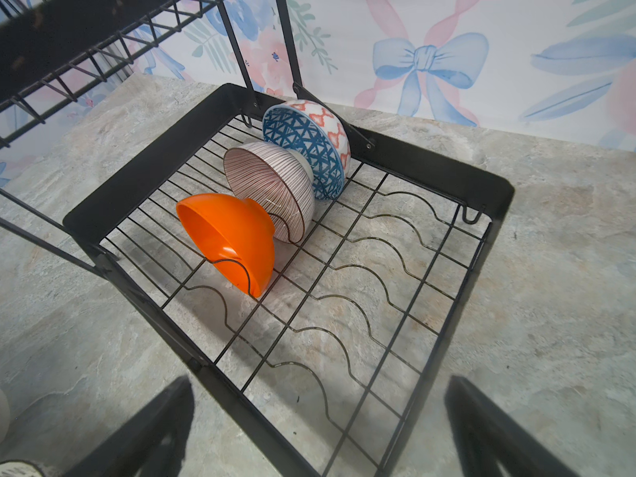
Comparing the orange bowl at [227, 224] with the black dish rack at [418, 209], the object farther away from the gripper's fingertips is the black dish rack.
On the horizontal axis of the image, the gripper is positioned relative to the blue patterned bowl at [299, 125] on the right.
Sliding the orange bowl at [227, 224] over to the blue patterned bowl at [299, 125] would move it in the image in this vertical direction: up.
